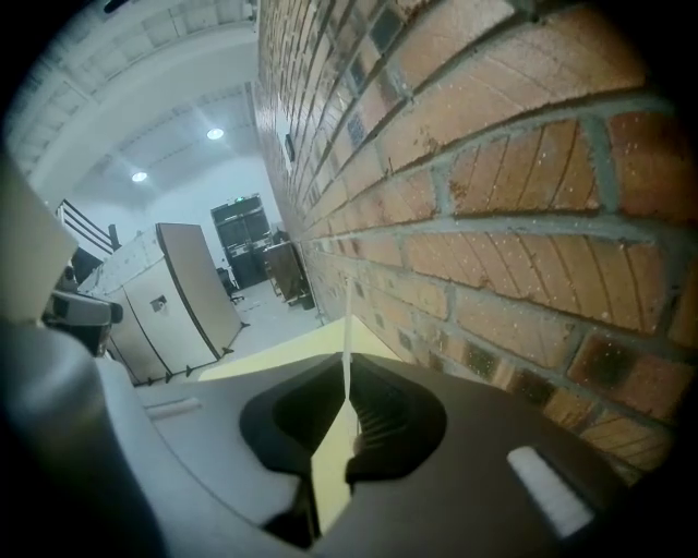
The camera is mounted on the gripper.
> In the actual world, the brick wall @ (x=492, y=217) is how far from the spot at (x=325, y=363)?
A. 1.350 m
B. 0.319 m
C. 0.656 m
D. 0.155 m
D. 0.155 m
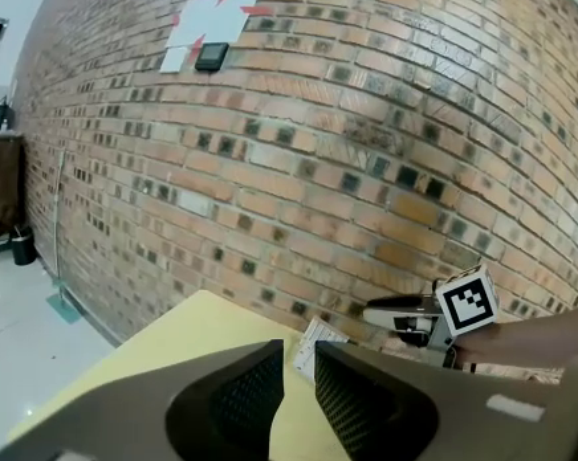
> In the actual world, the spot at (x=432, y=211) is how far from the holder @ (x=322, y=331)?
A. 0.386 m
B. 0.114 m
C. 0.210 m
A. 0.386 m
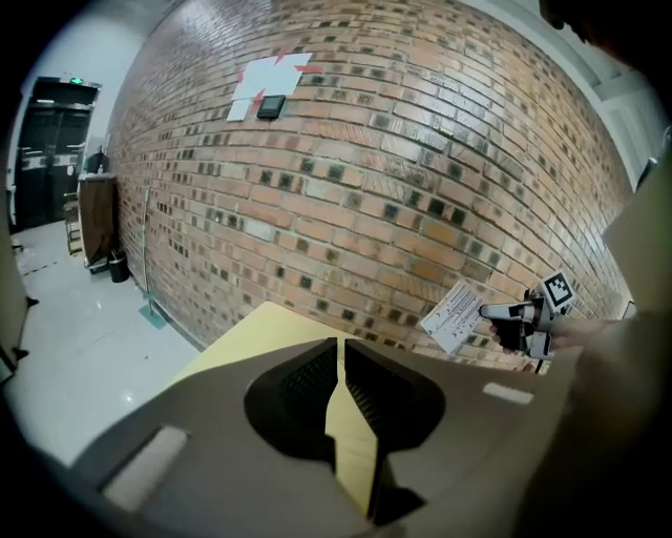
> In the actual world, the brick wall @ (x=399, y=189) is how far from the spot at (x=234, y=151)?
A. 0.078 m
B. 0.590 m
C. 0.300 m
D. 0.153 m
B. 0.590 m
